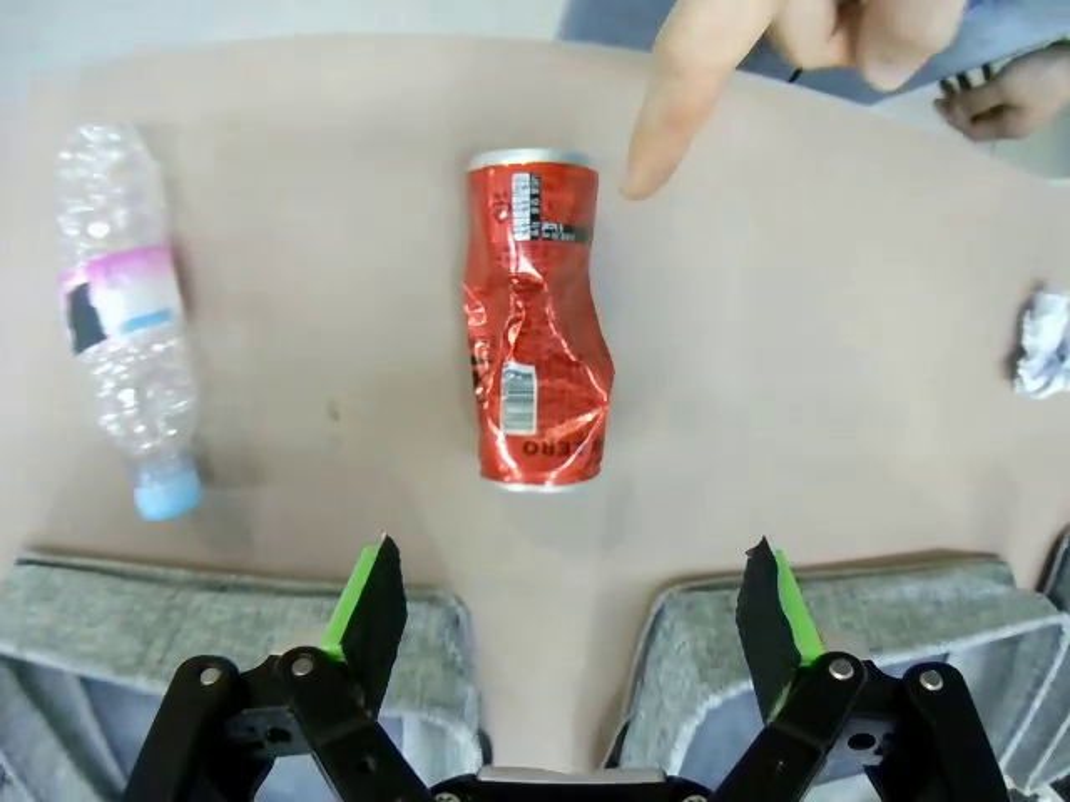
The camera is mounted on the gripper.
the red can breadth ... 5cm
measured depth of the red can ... 22cm
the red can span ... 13cm
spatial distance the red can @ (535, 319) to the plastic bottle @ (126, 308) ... 16cm
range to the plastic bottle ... 19cm
